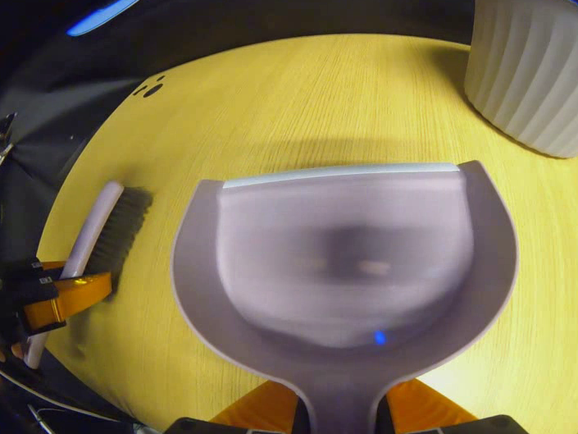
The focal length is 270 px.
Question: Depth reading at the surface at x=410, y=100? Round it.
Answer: Approx. 25 cm

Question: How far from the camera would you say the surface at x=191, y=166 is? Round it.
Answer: Approx. 28 cm

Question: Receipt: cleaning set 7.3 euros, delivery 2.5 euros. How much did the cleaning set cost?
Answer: The cleaning set cost 7.3 euros.

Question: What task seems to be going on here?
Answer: A gripper is holding a dustpan over a table while another gripper holds a brush, seemingly to sweep the table.

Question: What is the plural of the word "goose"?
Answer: The plural of "goose" is "geese".

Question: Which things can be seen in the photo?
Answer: dustpan, brush, white ribbed container, table, orange-tipped grippers

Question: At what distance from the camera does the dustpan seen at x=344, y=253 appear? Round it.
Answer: Approx. 16 cm

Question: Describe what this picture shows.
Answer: A pale purple dustpan is held over a yellow wood-grain table, with a small brush in an orange-tipped gripper on the left and a white ribbed container at the top right.

